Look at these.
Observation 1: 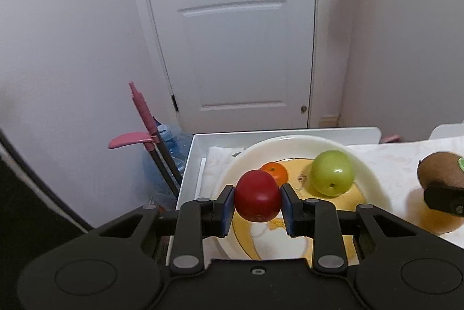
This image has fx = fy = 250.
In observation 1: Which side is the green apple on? right
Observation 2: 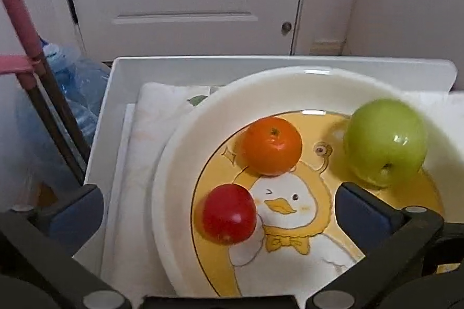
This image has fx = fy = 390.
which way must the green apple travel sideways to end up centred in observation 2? left
